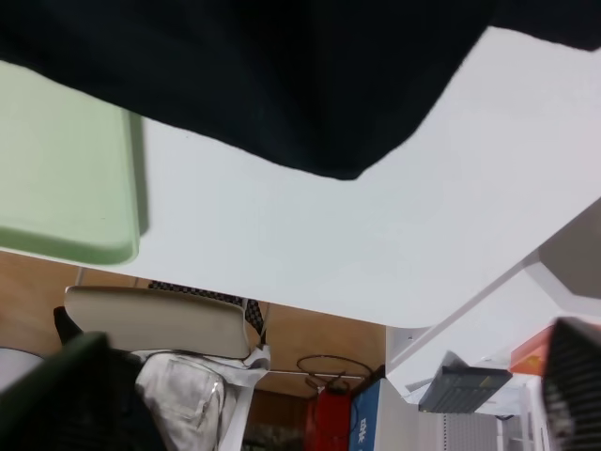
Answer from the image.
How far away from the viewer does point column 550, row 145 sit (cm)?
approx. 27.0 cm
What's the camera depth reading for point column 235, row 170 (cm)?
approx. 31.2 cm
Under 60 cm from the camera, point column 530, row 115?
yes
